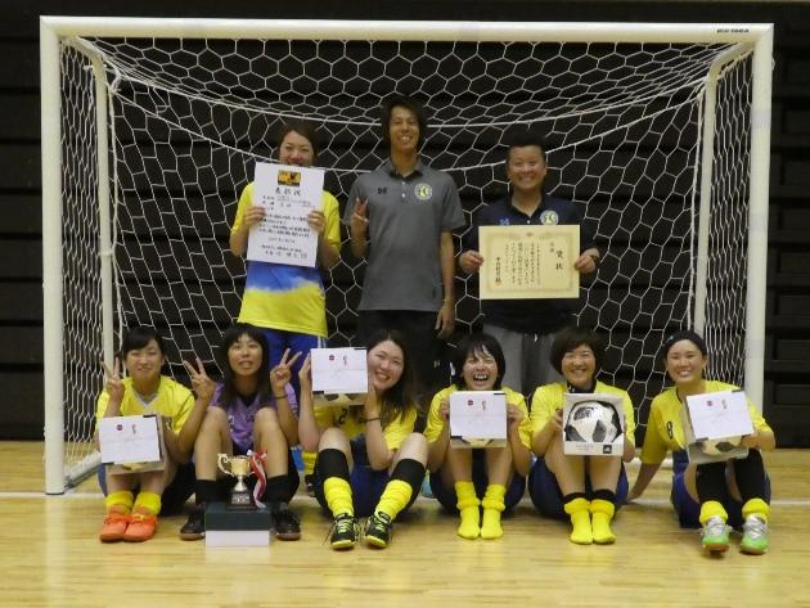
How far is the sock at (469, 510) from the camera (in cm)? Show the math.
Edges: (466, 481), (469, 539)
Actual span across the line of sight ≈ 23.1 cm
Span in pixels = sqrt((469 - 466)^2 + (539 - 481)^2) = 58 px
Focal length ≈ 870 px
Distance from the camera = focal length * actual span / span in pixels = 870 * 23.1 / 58 = 346.5 cm
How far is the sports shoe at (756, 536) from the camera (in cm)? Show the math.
Edges: (754, 513), (754, 555)
Actual span across the line of sight ≈ 15.8 cm
Span in pixels = 555 - 513 = 42 px
Distance from the camera = focal length * actual span / span in pixels = 870 * 15.8 / 42 = 327.3 cm
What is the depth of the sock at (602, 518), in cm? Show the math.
Edges: (602, 499), (603, 544)
Actual span across the line of sight ≈ 17.5 cm
Span in pixels = sqrt((603 - 602)^2 + (544 - 499)^2) = 45 px
Distance from the camera = focal length * actual span / span in pixels = 870 * 17.5 / 45 = 338.3 cm
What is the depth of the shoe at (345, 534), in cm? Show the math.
Edges: (343, 514), (343, 550)
Actual span across the line of sight ≈ 13.7 cm
Span in pixels = 550 - 514 = 36 px
Distance from the camera = focal length * actual span / span in pixels = 870 * 13.7 / 36 = 331.1 cm
